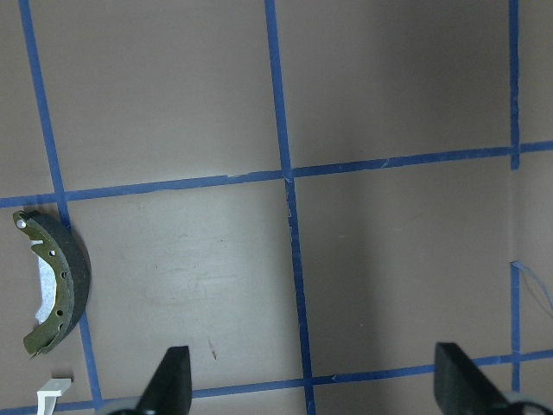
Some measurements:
<question>Is the shoe seen at (54, 290) located on the left relative to the gripper in this image?</question>
<answer>Yes.</answer>
<question>After a 0.6 m push forward along its pointing axis, is the end effector still shy of the shoe seen at (54, 290)?</question>
<answer>No.</answer>
